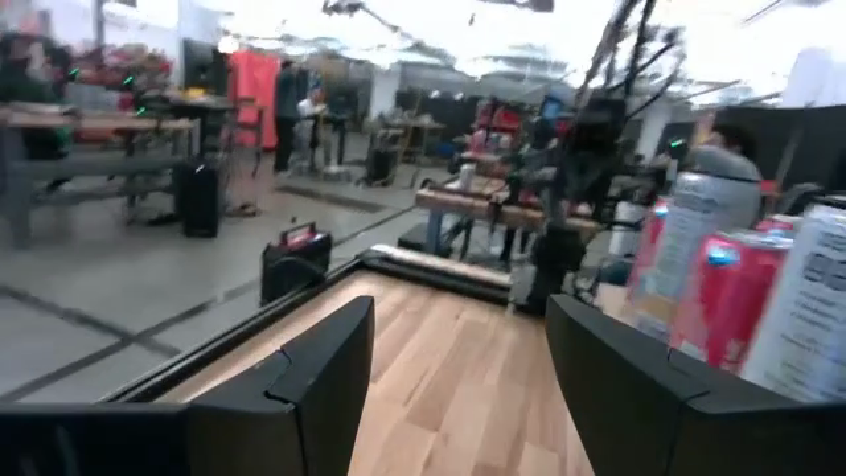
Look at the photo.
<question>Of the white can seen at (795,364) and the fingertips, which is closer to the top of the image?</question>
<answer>the fingertips</answer>
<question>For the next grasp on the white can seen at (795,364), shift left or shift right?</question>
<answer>right</answer>
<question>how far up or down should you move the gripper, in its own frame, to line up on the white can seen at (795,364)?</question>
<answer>4.8 cm down</answer>
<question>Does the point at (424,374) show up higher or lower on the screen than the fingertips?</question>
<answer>lower</answer>
